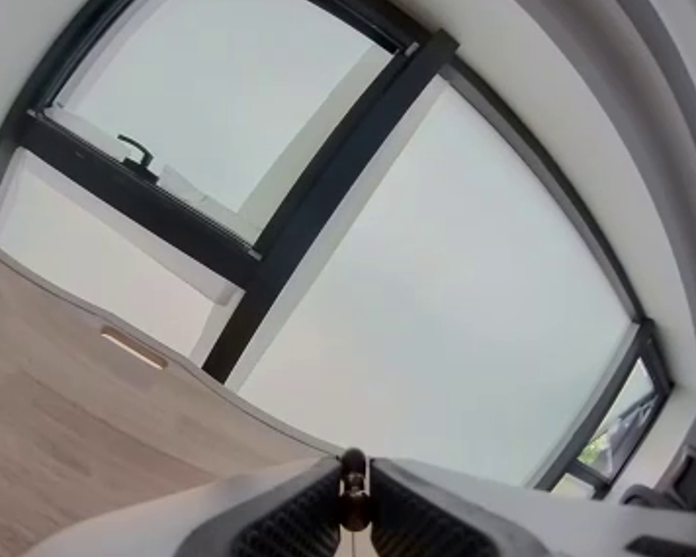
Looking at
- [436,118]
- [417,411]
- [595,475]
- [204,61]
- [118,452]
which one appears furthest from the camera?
[595,475]

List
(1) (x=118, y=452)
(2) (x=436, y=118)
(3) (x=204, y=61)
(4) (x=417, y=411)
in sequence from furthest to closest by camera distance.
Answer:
(4) (x=417, y=411)
(2) (x=436, y=118)
(3) (x=204, y=61)
(1) (x=118, y=452)

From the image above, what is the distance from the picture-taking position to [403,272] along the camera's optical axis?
0.919 meters

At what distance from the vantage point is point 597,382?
121.5 centimetres

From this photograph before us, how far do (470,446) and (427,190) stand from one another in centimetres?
102.9

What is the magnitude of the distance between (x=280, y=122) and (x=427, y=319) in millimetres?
753

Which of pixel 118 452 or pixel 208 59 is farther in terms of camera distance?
pixel 208 59

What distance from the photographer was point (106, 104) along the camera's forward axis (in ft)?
2.199

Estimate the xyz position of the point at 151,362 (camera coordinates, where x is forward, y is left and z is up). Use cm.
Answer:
(38.7, 29.8, -12.1)

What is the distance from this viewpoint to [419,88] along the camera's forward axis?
758mm

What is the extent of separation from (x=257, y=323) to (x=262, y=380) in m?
0.239

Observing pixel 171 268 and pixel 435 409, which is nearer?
pixel 171 268

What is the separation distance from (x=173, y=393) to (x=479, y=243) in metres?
0.966

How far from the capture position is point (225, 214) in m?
0.792

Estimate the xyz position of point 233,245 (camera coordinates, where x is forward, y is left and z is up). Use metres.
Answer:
(0.736, 0.293, 0.089)

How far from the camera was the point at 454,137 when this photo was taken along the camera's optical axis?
0.909 metres

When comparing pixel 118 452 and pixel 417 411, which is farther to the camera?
pixel 417 411

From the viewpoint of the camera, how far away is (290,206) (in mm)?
733

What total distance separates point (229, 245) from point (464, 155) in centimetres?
78.1

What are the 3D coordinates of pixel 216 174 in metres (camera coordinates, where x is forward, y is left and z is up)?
(0.774, 0.364, 0.294)

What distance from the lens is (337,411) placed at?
923 mm

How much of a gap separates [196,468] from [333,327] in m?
0.643

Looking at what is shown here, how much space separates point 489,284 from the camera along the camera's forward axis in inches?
39.02
